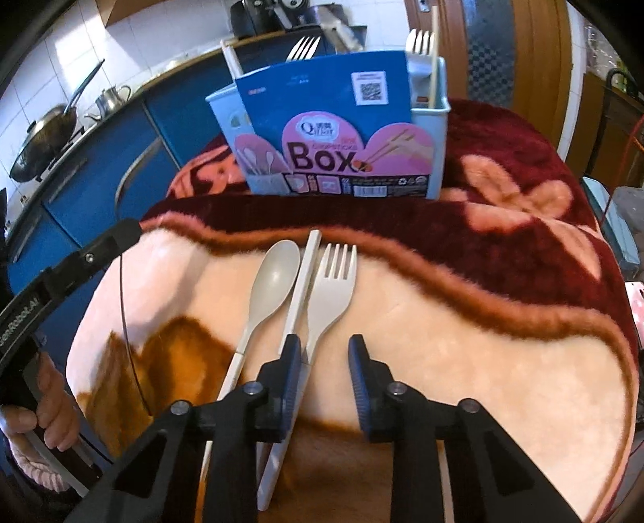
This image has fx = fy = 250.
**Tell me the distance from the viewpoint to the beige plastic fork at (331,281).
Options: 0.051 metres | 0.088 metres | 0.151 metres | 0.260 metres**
0.151 metres

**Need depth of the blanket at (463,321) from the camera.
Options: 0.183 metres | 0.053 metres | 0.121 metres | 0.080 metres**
0.121 metres

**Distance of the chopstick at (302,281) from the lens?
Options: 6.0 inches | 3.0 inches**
6.0 inches

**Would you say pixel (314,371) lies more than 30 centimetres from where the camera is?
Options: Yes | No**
No

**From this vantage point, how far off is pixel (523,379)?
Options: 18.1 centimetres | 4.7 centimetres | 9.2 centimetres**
9.2 centimetres

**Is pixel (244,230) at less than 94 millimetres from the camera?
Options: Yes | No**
No

